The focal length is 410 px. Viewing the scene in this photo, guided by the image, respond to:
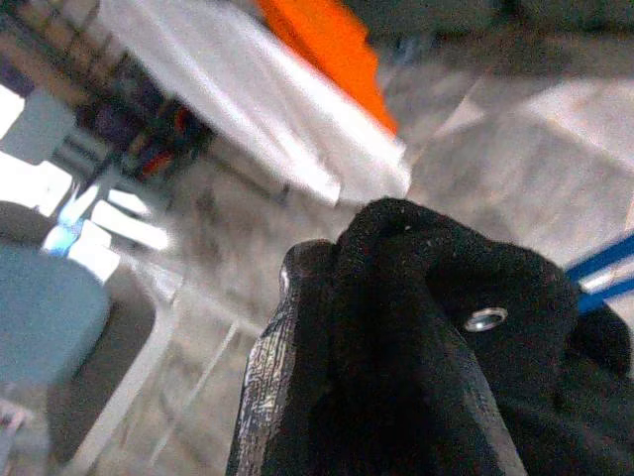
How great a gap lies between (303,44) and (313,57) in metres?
0.028

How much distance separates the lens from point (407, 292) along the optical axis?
6.5 centimetres

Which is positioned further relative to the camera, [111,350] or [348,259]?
[111,350]

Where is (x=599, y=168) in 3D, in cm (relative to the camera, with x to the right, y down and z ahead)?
(57.7, -14.7, 82.1)

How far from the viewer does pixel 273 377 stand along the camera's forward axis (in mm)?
61

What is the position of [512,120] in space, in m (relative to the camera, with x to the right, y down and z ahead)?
(0.465, -0.286, 0.960)

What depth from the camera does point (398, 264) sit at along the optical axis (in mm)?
71

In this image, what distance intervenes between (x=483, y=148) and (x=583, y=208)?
0.267m

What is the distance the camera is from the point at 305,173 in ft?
2.856

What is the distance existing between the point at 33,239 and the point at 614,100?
4.156ft

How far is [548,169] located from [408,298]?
953 millimetres

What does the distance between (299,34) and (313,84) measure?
0.093 meters

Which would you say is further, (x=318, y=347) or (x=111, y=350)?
(x=111, y=350)

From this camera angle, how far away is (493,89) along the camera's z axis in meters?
1.033

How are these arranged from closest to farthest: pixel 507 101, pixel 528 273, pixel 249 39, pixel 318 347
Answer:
pixel 318 347
pixel 528 273
pixel 249 39
pixel 507 101

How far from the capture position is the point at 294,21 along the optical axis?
0.633 m

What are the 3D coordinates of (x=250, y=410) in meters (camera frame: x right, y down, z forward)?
(-0.010, 0.025, 0.060)

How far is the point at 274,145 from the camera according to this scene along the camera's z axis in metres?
0.804

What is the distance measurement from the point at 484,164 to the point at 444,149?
0.126 meters

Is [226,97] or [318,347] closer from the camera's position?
[318,347]

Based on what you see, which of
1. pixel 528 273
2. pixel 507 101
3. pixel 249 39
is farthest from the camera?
pixel 507 101

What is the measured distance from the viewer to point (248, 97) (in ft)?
2.369

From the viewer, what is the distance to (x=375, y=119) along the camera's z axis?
31.77 inches
